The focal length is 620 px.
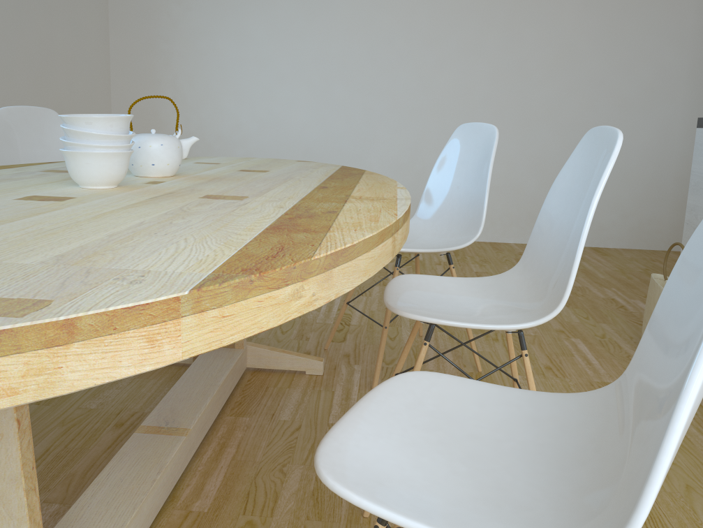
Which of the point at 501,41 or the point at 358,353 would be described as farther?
the point at 501,41

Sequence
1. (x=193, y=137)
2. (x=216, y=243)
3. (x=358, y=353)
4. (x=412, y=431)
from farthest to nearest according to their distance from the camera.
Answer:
(x=358, y=353), (x=193, y=137), (x=412, y=431), (x=216, y=243)

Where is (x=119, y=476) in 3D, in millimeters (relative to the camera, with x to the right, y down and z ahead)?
(-513, 469, 1400)

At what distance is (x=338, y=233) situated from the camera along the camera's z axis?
91cm

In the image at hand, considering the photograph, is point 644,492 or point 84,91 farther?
point 84,91

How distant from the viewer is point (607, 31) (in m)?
4.37

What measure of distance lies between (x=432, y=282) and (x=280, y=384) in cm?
73

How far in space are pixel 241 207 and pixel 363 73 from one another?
3.68m

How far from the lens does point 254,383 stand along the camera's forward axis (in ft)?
6.98

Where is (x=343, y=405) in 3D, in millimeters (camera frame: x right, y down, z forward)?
(-24, 447, 1991)

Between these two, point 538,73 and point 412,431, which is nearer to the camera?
point 412,431

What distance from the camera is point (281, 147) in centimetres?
473

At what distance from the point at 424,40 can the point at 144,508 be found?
3939 millimetres

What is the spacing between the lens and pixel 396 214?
3.69 ft

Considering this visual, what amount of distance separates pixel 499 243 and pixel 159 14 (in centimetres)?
312

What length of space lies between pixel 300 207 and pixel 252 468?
797 millimetres

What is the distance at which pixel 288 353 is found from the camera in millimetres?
2207

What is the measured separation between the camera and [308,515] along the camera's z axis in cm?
145

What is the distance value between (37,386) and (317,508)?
1.09 metres

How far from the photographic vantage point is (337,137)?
15.4 ft

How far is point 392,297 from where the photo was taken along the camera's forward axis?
1517mm

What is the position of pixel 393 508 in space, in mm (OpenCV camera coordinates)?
(46, 268, 698)

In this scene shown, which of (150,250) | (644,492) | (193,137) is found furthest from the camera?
(193,137)
